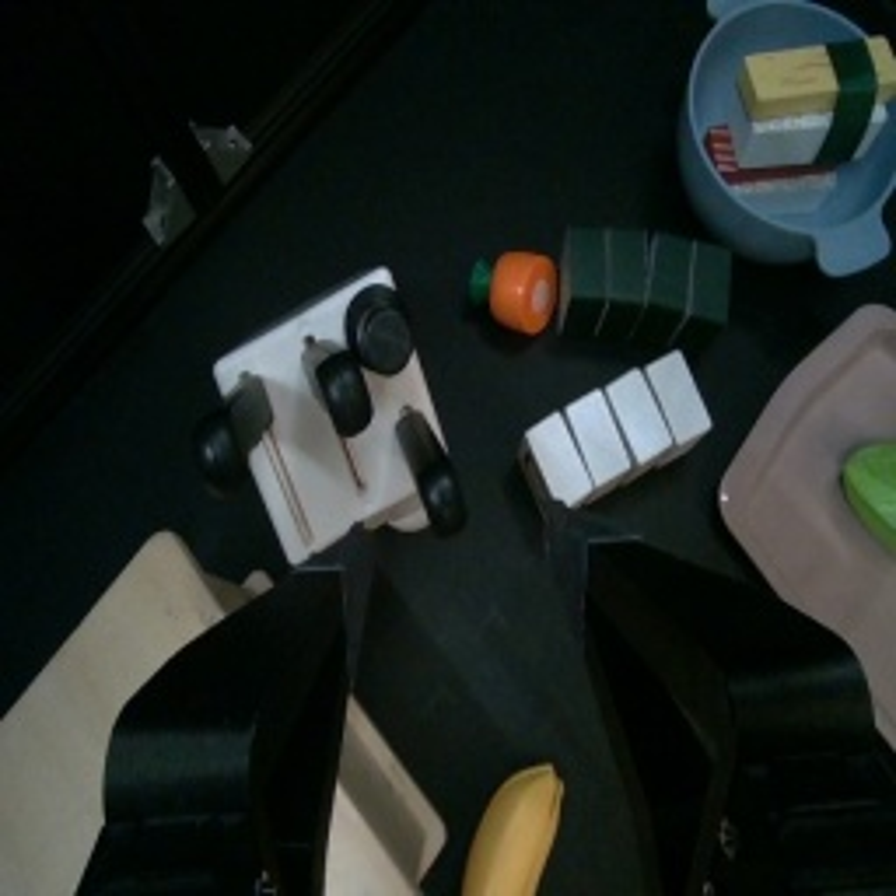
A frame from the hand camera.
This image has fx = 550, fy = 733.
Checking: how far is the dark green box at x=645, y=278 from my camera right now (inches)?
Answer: 11.9
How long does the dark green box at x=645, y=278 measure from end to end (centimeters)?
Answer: 8.9
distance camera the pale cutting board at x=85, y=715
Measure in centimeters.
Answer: 18.9
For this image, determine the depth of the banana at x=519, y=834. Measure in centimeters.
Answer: 25.1
